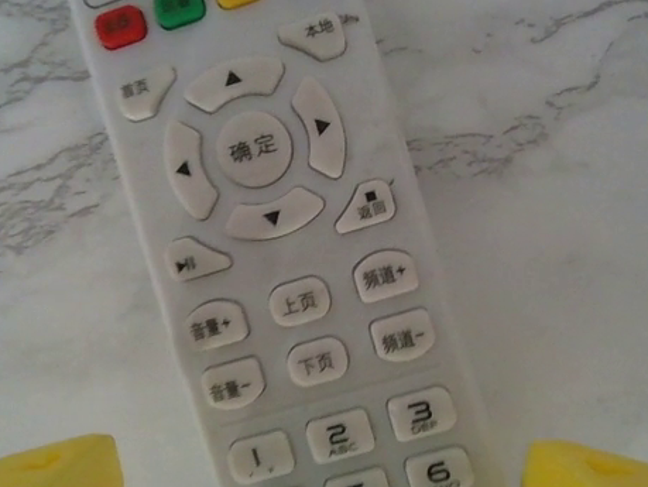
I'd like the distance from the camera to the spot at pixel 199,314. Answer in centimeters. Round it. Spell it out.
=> nine centimetres
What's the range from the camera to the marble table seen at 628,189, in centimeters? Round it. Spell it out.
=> eleven centimetres
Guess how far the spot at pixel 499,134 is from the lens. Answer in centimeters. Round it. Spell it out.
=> eleven centimetres
